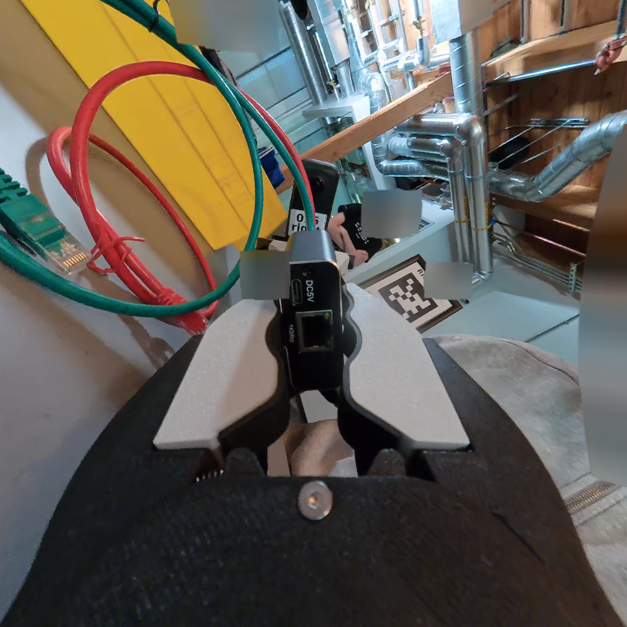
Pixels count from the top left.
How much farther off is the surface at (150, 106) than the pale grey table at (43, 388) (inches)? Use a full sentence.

Along the viewing axis, the surface at (150, 106) lies beyond the pale grey table at (43, 388) by 6.7 inches.

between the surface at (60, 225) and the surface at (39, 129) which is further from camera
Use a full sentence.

Of the surface at (60, 225) and the surface at (39, 129), the more distant from the viewpoint is the surface at (39, 129).

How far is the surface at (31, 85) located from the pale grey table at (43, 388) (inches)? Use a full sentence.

The distance separating the surface at (31, 85) and the pale grey table at (43, 388) is roughly 7.8 inches.

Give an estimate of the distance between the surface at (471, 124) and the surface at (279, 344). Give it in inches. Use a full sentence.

Measured point to point, the surface at (471, 124) and the surface at (279, 344) are 112.0 inches apart.

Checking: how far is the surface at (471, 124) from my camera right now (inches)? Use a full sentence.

The camera is separated from the surface at (471, 124) by 85.6 inches.

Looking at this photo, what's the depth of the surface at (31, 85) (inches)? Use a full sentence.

The surface at (31, 85) appears at a camera distance of 6.8 inches.

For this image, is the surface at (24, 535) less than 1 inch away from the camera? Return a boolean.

False

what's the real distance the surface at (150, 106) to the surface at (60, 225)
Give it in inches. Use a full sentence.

The distance of the surface at (150, 106) from the surface at (60, 225) is about 8.7 inches.

